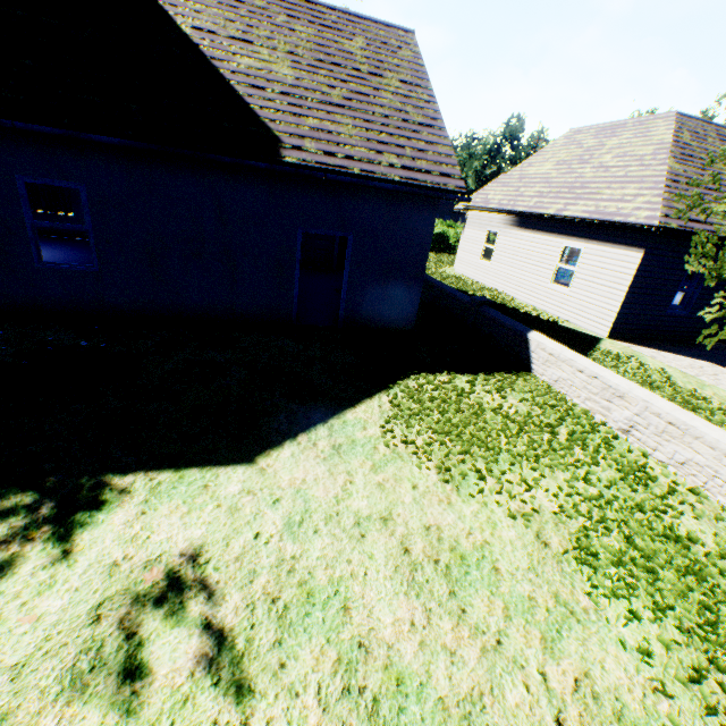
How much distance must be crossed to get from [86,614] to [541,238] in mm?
16346

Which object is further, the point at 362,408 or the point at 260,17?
the point at 260,17

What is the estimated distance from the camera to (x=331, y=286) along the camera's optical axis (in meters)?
13.1

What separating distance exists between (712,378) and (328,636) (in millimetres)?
11784

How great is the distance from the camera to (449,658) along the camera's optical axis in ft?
8.86

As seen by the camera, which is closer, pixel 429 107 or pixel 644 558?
pixel 644 558

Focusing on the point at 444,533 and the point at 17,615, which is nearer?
the point at 17,615

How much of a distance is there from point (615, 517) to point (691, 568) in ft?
2.42

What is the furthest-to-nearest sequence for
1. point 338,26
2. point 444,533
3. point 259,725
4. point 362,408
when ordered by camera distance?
point 338,26, point 362,408, point 444,533, point 259,725

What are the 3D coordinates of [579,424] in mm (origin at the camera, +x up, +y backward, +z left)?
(-1052, -6180, -3679)

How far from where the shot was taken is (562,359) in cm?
723

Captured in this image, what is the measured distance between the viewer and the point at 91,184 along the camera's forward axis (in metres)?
6.66

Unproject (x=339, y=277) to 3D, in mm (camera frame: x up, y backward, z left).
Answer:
(3486, -14773, 946)

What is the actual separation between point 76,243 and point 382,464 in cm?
1563

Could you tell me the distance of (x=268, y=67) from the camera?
8.26 meters

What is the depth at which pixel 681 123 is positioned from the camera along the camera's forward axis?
1409cm

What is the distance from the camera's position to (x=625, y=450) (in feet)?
18.3

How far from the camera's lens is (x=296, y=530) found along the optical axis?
11.6 feet

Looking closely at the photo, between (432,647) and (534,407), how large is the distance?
4.68 meters

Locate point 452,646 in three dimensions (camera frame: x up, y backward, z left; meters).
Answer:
(-2.17, -2.78, -0.68)

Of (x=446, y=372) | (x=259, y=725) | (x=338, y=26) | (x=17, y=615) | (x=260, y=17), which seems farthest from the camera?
(x=338, y=26)

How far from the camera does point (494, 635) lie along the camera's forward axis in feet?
9.49

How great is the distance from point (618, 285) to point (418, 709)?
12.7 meters
